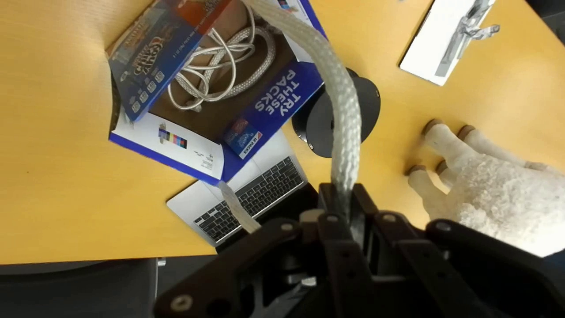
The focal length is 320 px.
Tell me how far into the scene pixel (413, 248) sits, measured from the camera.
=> 10.1 centimeters
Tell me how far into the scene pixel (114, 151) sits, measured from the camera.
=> 59.4 centimeters
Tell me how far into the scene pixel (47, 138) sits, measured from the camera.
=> 53.3 centimeters
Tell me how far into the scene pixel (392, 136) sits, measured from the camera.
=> 92.7 centimeters
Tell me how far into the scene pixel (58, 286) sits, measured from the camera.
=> 75.7 centimeters
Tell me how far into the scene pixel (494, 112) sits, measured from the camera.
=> 109.5 centimeters
